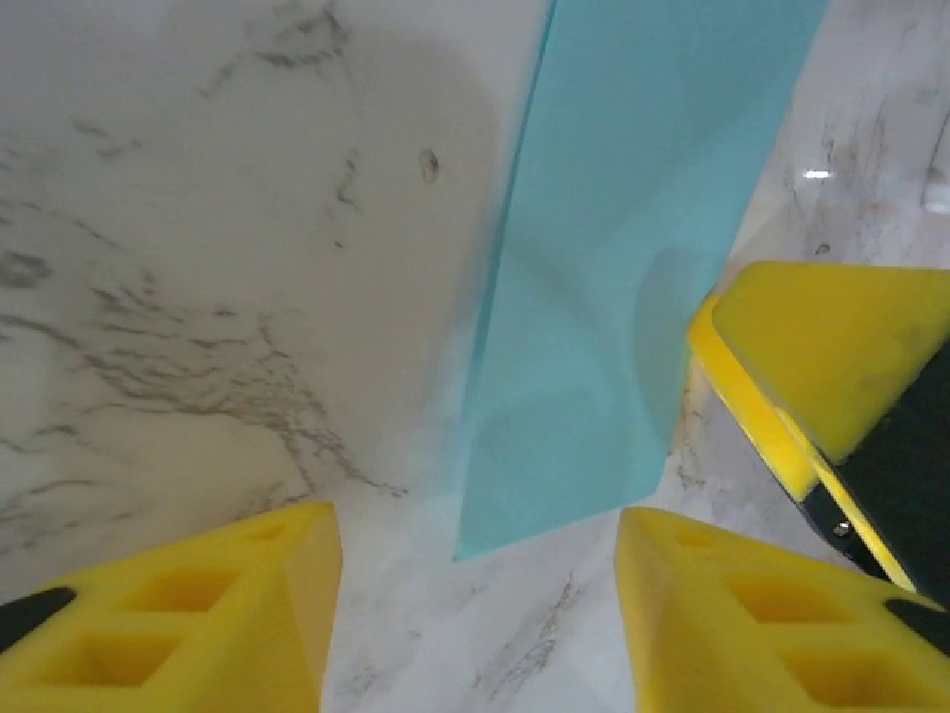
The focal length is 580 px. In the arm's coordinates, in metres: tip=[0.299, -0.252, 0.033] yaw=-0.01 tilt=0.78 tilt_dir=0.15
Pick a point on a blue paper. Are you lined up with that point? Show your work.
Blue paper: pixel (658, 103)
Where the gripper would land if lowered straight down: (396, 476)
Gap right in the picture ≈ 0.074 m
Gap up in the picture ≈ 0.066 m
Picture right, in the arm's axes = (cos(yaw), sin(yaw)) = (cos(-0.01), sin(-0.01)) = (1.000, -0.010)
Picture up, in the arm's axes = (-sin(yaw), cos(yaw)) = (0.010, 1.000)
Move = gap right · picture right + gap up · picture up = 0.074 · (1.000, -0.010) + 0.066 · (0.010, 1.000) = (0.075, 0.065) m
Target = tip + move = (0.299, -0.252) + (0.075, 0.065) = (0.374, -0.187) m
Distance to move = √(0.075² + 0.065²) = 0.099 m
Lined up (within 0.02 m)? 0.099 ≥ 0.02, so no
